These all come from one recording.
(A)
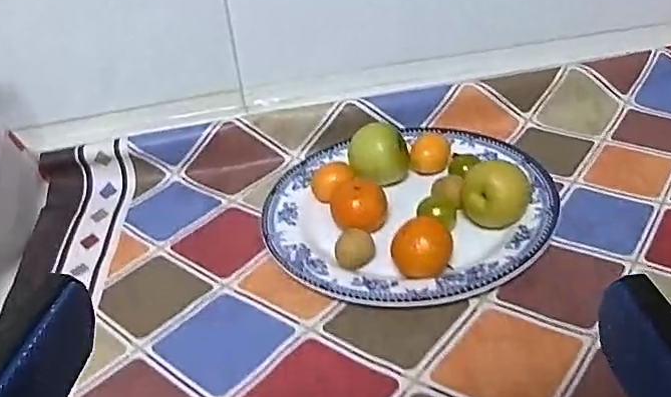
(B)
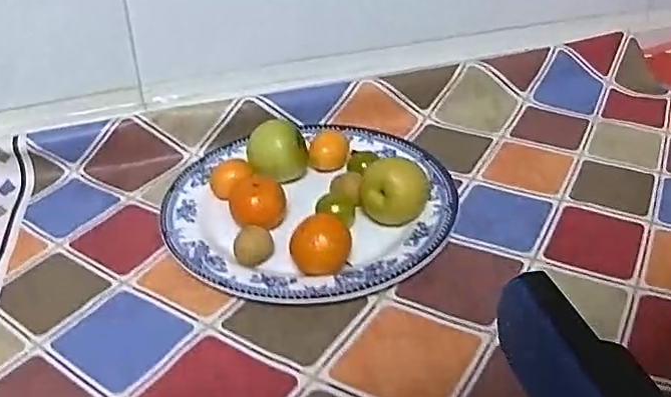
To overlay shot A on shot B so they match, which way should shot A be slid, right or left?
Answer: left
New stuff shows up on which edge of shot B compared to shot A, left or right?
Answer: right
